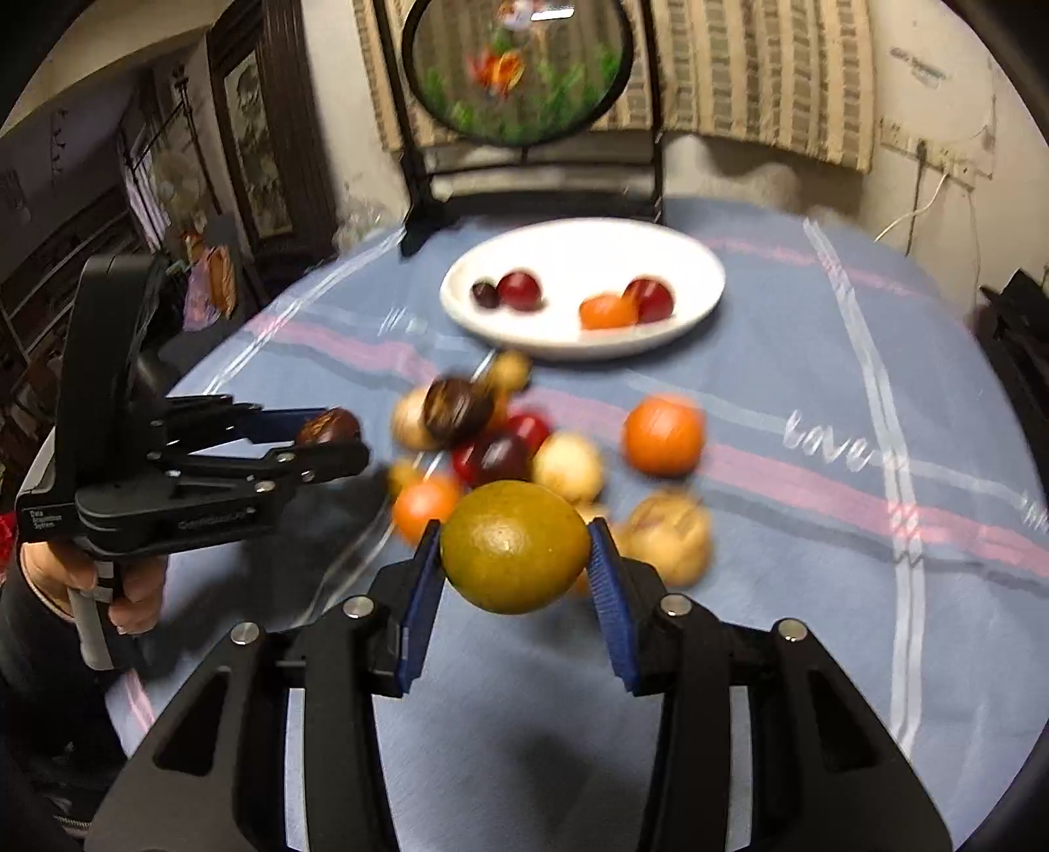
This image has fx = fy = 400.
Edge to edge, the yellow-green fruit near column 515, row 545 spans 1.4 in.
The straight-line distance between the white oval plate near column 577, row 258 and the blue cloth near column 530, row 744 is 16.5 in.
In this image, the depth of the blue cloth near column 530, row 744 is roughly 5.0 in.
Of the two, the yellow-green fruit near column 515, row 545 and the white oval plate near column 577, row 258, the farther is the white oval plate.
